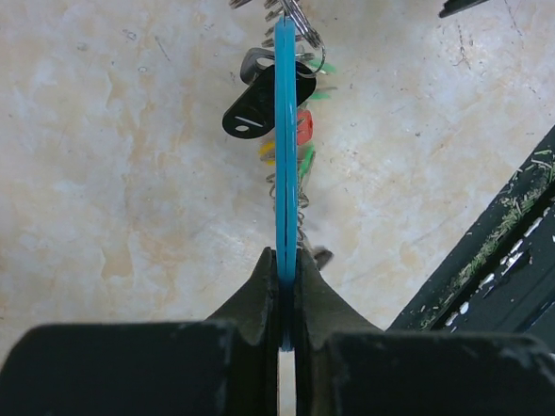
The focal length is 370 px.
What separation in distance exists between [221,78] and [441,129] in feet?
0.569

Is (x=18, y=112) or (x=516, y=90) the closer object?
(x=516, y=90)

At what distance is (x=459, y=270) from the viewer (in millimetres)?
334

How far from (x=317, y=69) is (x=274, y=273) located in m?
0.200

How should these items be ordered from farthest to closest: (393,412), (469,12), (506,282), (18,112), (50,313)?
(50,313), (506,282), (18,112), (469,12), (393,412)

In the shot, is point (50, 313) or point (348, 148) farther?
point (50, 313)

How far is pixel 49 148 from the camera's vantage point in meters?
0.302

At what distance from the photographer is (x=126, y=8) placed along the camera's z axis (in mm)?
268

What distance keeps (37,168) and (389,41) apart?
0.975 ft

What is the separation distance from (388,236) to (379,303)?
0.213ft

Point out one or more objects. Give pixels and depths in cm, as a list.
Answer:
- blue handle (285,126): 9.6 cm

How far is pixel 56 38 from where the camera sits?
277mm

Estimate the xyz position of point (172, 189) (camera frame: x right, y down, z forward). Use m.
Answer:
(-0.086, -0.015, 0.307)

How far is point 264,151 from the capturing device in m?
0.293

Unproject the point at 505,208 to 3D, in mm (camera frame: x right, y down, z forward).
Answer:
(200, 0, 315)

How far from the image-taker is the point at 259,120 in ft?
0.511

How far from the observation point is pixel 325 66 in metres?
0.273

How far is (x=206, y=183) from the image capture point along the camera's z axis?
30.4 cm
